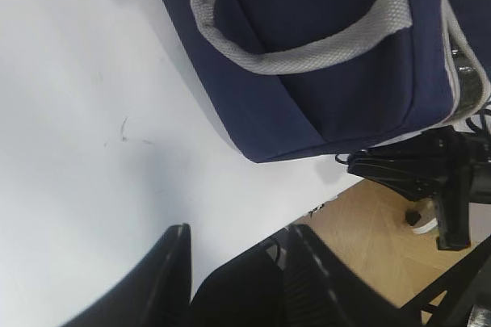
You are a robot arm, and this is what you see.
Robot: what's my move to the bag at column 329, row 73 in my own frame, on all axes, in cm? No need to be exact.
6cm to the right, 3cm up, 15cm forward

